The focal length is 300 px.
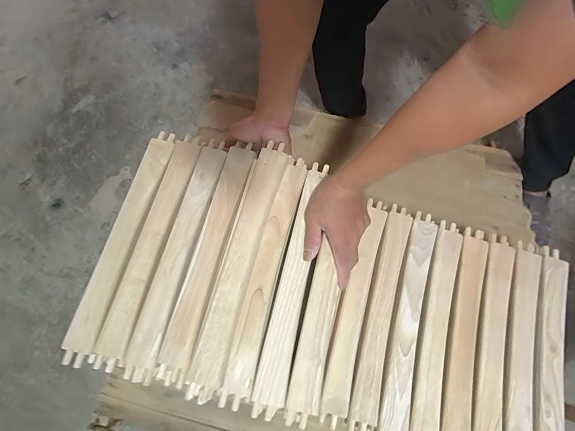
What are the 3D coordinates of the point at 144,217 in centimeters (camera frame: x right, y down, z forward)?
(-24.7, 0.4, 51.8)

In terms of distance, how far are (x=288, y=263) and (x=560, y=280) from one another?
504 mm

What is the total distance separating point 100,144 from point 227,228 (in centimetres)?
71.3

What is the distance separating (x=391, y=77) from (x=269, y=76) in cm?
74.2

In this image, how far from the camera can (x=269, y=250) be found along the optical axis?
0.49 metres

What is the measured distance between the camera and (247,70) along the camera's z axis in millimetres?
1036

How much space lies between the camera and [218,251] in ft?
1.62

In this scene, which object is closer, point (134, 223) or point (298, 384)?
point (298, 384)

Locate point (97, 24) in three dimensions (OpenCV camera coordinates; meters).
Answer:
(-0.718, -0.722, 1.138)

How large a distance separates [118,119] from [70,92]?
0.696 ft

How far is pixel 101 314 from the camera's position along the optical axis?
0.47 m

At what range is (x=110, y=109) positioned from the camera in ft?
3.29

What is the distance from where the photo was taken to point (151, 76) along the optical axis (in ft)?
3.41

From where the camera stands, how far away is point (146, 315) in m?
0.46

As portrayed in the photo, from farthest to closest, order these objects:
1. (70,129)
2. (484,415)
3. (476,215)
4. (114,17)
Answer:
(114,17) > (70,129) > (476,215) > (484,415)

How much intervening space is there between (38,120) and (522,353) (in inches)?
55.61

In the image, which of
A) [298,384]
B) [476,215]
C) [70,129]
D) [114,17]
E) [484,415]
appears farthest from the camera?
[114,17]

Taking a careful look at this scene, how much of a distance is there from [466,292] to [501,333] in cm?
8.7

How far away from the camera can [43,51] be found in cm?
108.1

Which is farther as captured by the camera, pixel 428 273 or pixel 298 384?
pixel 428 273

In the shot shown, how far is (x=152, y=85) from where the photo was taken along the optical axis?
3.380 ft

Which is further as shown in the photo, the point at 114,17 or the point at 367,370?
the point at 114,17

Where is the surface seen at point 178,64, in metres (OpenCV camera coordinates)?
(-0.380, -0.529, 1.055)
